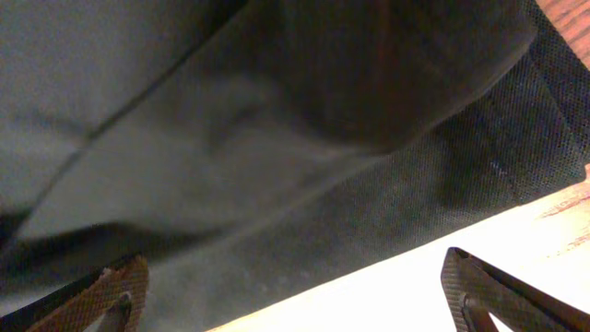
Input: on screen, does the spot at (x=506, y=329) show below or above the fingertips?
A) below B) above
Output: A) below
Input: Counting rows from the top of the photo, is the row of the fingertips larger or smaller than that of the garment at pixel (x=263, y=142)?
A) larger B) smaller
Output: A) larger
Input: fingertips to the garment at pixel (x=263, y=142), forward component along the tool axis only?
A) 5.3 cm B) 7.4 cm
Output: A) 5.3 cm
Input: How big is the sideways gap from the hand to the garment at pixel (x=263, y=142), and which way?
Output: Left 1.3 cm.
